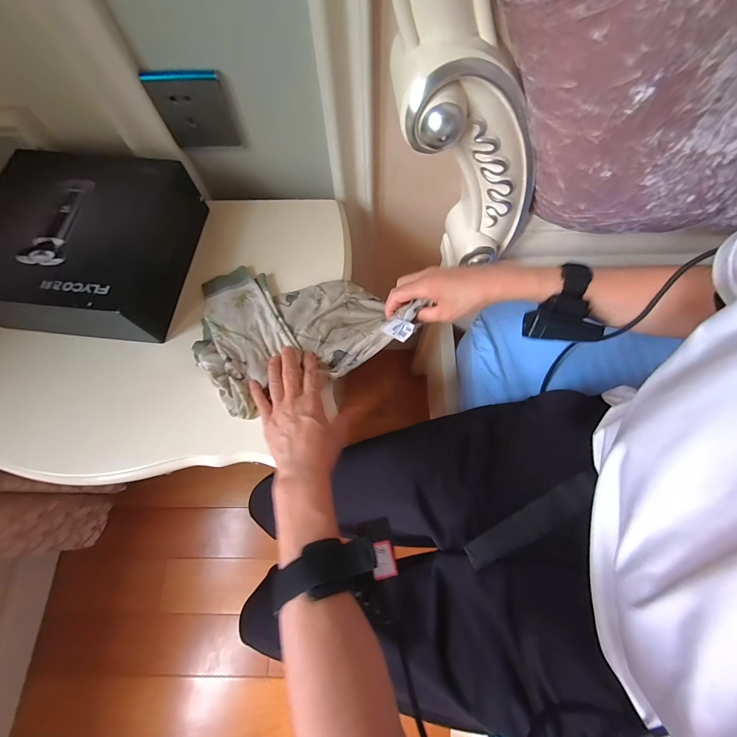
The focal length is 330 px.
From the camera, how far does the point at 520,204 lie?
38.1 centimetres

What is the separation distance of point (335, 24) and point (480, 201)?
226 mm

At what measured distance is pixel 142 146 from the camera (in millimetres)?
427

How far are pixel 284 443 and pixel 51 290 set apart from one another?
0.301 meters

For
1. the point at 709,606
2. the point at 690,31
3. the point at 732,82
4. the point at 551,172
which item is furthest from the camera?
the point at 551,172

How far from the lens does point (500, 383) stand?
1.637ft

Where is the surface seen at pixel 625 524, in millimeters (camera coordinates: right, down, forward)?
(154, 94, 196)

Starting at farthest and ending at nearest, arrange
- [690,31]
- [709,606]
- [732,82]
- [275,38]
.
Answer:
1. [275,38]
2. [732,82]
3. [690,31]
4. [709,606]

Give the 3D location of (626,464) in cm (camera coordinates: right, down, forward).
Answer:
(16.1, 6.0, 20.5)

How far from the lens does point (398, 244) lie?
631 mm

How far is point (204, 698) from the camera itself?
32.09 inches

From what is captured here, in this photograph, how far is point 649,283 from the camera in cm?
31.8

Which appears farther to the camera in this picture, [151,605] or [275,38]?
[151,605]

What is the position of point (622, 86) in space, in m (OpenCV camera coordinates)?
(0.180, -0.200, 0.232)

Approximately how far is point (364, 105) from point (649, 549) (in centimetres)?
51.0

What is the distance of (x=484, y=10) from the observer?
242 mm

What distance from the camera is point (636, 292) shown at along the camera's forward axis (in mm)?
323

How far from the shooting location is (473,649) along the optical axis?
1.084 feet

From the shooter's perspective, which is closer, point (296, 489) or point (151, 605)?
point (296, 489)

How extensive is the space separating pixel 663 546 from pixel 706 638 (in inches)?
1.60

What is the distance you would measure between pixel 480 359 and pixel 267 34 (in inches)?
19.33

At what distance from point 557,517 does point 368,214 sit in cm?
49.6

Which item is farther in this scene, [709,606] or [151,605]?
[151,605]
